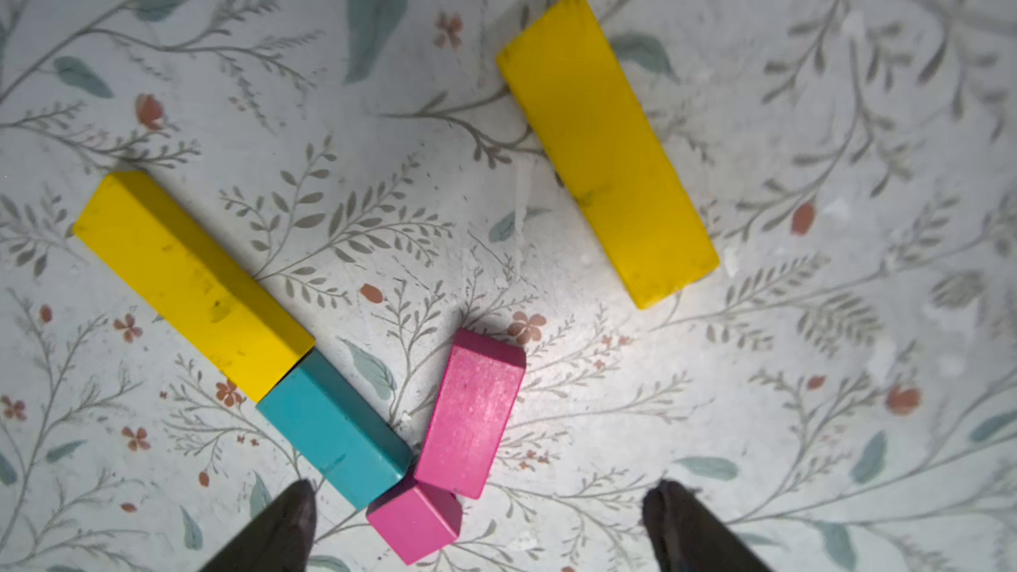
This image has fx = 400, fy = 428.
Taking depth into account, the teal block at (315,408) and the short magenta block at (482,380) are 0.07 m apart.
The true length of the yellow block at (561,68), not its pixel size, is 0.09 m.
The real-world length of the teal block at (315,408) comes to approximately 0.06 m.
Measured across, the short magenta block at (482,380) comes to 0.03 m.
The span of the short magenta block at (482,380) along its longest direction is 0.06 m.
